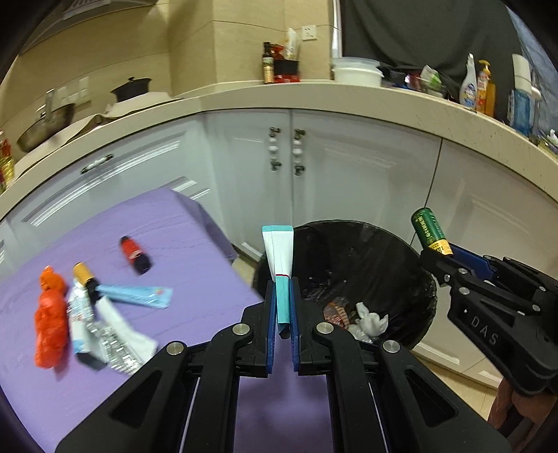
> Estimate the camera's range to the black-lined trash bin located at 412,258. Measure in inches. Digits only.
12.4
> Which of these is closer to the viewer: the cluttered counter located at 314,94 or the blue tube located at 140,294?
blue tube
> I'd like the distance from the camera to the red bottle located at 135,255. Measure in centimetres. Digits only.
19.3
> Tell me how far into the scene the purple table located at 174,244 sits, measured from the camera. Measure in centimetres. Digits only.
24.2
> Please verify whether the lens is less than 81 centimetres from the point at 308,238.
yes
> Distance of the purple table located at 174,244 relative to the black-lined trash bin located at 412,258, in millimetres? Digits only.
362
